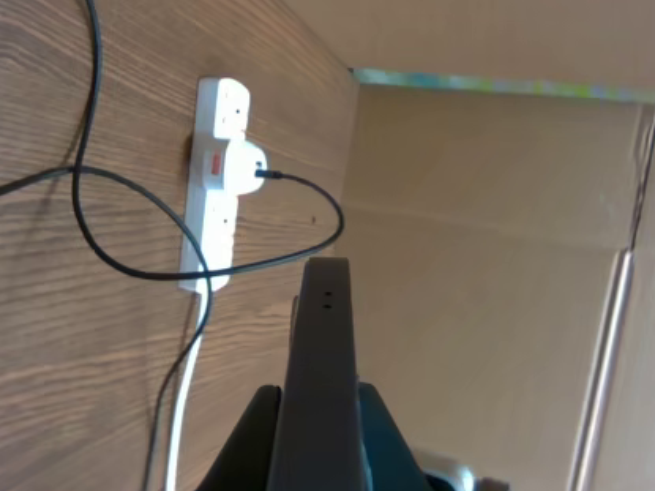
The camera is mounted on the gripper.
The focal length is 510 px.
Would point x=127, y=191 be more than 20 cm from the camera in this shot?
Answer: yes
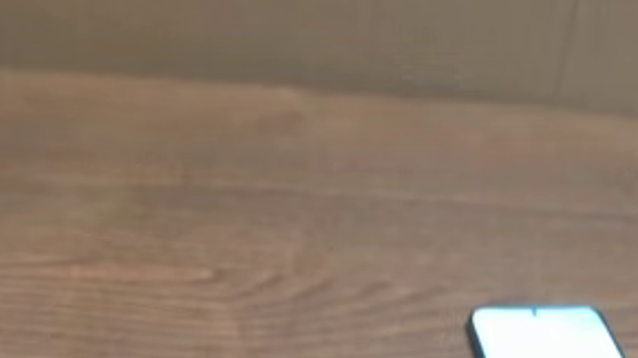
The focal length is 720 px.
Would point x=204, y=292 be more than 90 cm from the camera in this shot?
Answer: no
